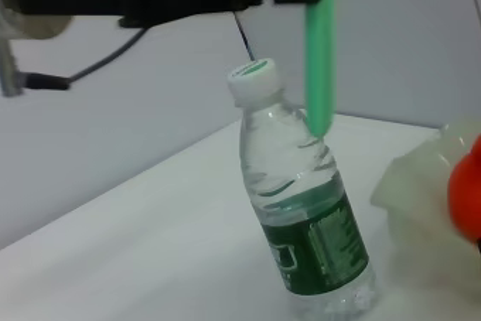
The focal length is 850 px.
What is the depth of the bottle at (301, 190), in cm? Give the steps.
Real span ≈ 5.7 cm
Endpoints: (253, 208), (338, 177)
Span in the image = √((338 - 253)² + (208 - 177)²) = 90 px
Depth = focal length × real span / span in the image = 850 × 5.7 / 90 = 53.8 cm
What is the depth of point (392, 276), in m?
0.592
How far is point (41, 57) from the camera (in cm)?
91.9
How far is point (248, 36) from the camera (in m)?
1.029
